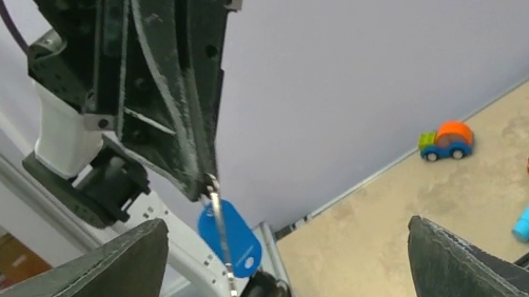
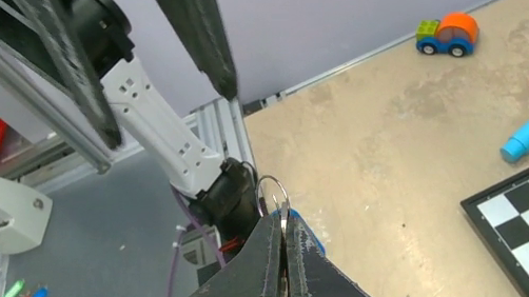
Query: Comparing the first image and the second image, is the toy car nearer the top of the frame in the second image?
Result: yes
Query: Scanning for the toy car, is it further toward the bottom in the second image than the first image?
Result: no
